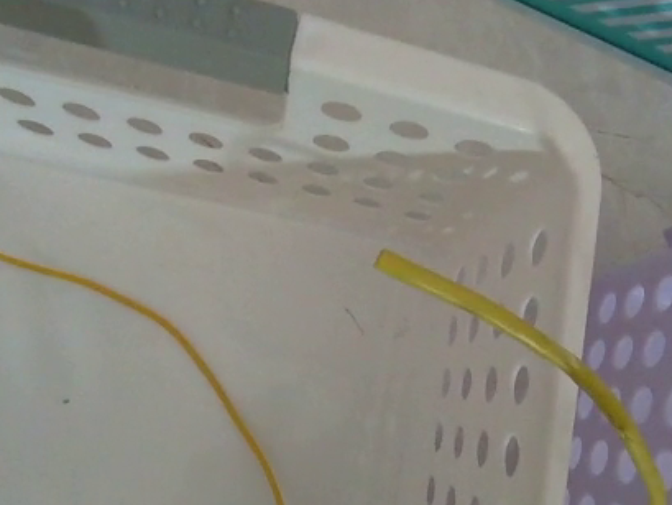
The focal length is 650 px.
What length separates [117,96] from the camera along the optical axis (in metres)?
0.147

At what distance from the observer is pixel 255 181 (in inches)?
7.09

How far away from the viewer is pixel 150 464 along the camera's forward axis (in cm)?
18.1

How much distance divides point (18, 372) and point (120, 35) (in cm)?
10.2

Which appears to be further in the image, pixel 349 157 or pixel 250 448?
pixel 250 448

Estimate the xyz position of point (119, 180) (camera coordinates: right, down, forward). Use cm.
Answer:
(-6.2, -2.0, 19.3)

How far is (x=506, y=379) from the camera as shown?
13.8 cm

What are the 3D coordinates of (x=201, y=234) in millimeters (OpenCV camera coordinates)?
(-39, -5, 195)

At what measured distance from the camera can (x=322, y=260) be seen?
0.648 feet

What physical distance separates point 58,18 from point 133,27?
0.014m

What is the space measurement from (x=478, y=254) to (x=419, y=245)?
2.8 cm

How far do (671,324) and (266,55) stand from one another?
105mm

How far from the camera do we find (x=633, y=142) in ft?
0.732

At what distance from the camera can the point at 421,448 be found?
0.588 feet

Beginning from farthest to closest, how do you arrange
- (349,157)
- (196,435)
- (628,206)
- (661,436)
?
(628,206)
(196,435)
(349,157)
(661,436)

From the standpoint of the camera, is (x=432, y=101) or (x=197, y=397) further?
(x=197, y=397)

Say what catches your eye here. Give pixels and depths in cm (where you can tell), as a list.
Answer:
- white basket (574, 178): 12.8 cm
- thin yellow wire (229, 408)
- yellow strand (566, 366)

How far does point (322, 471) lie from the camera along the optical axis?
185 mm
